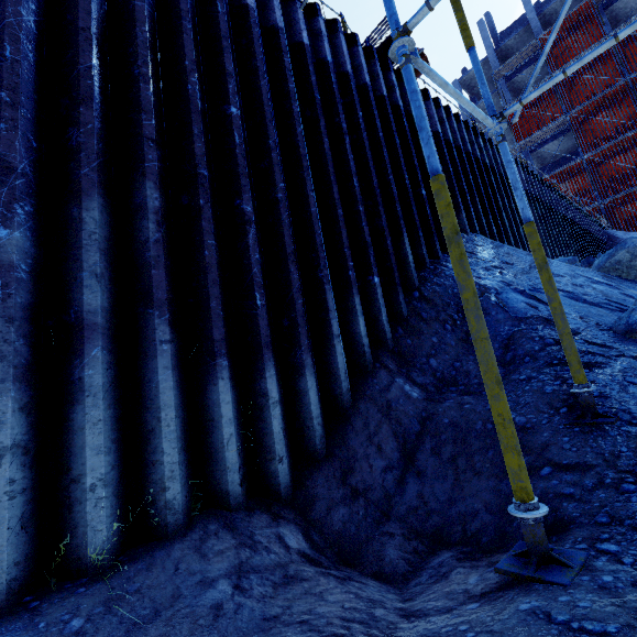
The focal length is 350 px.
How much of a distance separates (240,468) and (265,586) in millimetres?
1153

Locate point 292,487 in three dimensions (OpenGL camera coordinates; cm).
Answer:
(-25, -163, -343)

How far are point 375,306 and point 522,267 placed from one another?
3.33 metres

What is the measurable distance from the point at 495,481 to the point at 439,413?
1.00 m

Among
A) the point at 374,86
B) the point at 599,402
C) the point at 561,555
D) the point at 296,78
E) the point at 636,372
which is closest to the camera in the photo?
the point at 561,555

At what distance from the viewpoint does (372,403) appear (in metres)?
4.06

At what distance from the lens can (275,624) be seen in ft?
5.65

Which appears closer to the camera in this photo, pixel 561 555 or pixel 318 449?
pixel 561 555

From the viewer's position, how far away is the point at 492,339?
4.62 meters

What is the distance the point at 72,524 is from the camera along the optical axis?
94.2 inches

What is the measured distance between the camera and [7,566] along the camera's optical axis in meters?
2.12

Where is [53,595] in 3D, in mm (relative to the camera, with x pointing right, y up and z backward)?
(-1593, -1665, -2176)

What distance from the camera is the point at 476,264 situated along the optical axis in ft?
20.7

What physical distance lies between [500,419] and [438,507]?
1523 millimetres

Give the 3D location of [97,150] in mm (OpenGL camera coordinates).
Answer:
(-1936, 1477, -3092)

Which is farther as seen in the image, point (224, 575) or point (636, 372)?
point (636, 372)

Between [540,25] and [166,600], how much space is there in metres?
46.4

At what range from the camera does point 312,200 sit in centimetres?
467

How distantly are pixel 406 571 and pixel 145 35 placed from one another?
5.48 meters

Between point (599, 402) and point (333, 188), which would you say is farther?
point (333, 188)

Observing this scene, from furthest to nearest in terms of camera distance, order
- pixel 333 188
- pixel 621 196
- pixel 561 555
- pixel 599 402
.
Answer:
pixel 621 196, pixel 333 188, pixel 599 402, pixel 561 555

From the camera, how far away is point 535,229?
3039 mm

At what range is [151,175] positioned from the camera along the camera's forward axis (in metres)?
3.32
